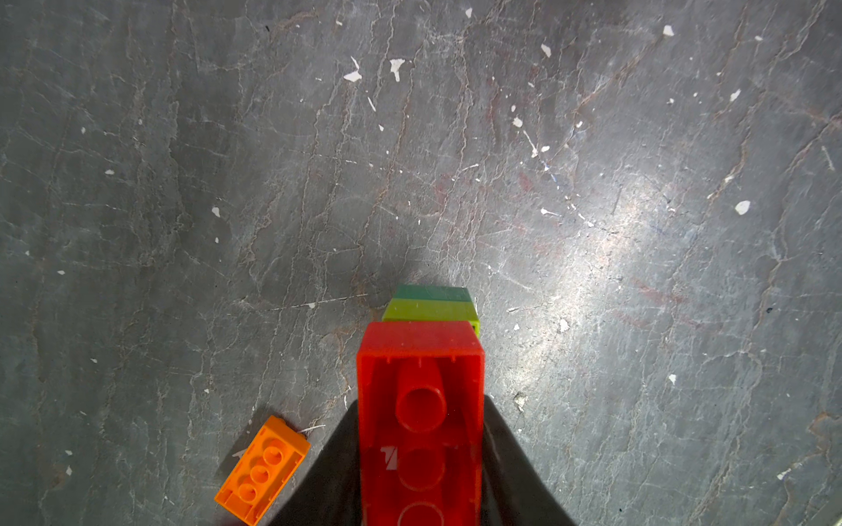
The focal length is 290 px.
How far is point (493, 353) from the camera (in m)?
0.178
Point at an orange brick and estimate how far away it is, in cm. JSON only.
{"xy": [279, 448], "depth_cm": 18.4}
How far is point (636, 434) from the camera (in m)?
0.179
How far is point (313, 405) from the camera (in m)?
0.191
